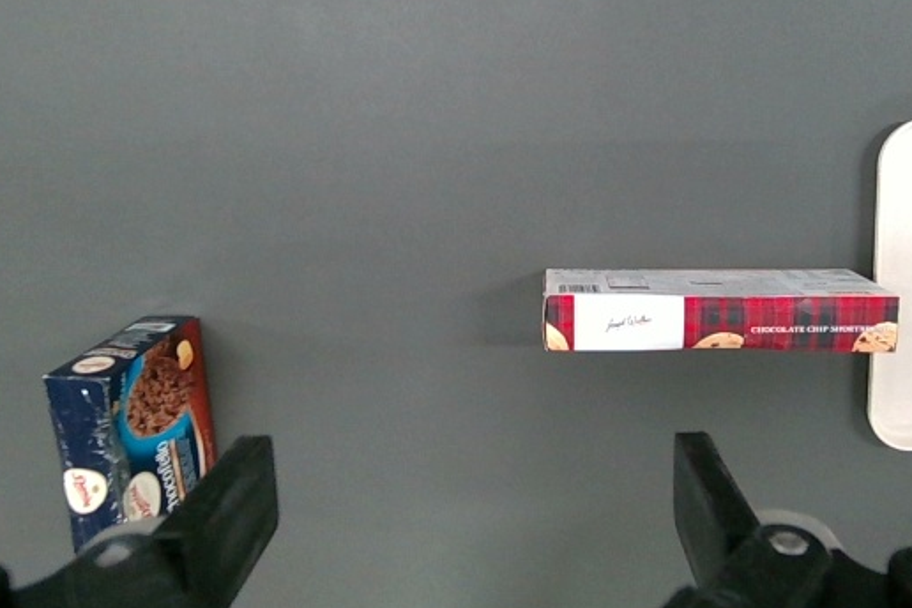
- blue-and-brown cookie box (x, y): 129,421
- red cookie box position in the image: 722,311
